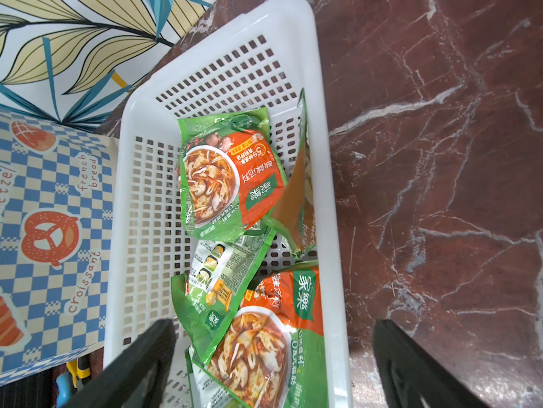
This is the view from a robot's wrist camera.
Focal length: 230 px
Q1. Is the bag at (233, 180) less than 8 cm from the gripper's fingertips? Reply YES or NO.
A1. NO.

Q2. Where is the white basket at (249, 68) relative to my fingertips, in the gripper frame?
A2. Left 2.7 cm; up 9.6 cm; forward 21.6 cm.

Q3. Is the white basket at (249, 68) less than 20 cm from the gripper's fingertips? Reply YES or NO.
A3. NO.

